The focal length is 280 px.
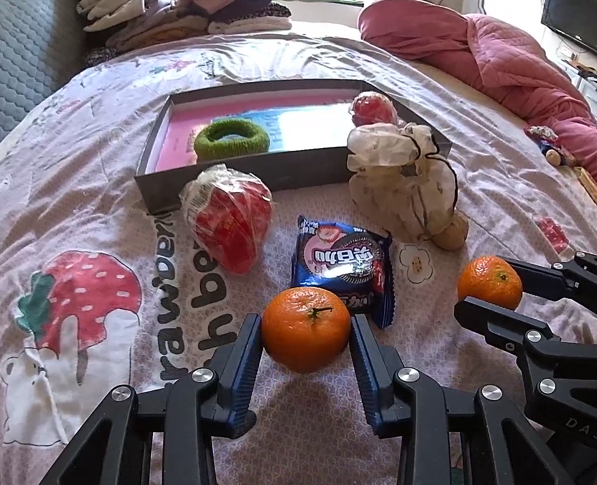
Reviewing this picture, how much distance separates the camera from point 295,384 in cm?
12.8

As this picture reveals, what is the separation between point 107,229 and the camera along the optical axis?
198 millimetres

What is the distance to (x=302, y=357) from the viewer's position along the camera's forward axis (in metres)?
0.101

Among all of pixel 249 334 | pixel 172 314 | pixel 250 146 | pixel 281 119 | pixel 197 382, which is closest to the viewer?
pixel 197 382

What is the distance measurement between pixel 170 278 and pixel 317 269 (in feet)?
0.306

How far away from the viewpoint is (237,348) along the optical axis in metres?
0.093

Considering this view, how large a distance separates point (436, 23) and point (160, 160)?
94.6cm

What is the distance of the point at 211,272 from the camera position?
171mm

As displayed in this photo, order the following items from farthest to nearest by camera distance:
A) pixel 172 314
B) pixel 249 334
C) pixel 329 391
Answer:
pixel 172 314, pixel 329 391, pixel 249 334

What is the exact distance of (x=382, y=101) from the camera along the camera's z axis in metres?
0.259

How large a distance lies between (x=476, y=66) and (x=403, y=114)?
59.8 cm

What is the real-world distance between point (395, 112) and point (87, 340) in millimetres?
333

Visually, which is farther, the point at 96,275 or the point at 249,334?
the point at 96,275

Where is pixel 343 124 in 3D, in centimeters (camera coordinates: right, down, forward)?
(5.5, -14.6, 32.3)

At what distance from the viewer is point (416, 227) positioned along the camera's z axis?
0.185 m

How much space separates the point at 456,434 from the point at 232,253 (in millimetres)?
157

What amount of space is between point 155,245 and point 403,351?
0.179m

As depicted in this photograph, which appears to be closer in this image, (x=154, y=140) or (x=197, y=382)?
(x=197, y=382)

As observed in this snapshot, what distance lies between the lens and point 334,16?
2198mm

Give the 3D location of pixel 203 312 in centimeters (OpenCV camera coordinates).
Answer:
(-5.7, 4.1, 15.6)

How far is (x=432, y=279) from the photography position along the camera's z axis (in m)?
0.179

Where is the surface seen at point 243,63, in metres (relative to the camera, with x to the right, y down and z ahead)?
(-0.124, -0.391, 0.516)

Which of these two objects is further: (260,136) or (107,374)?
(260,136)
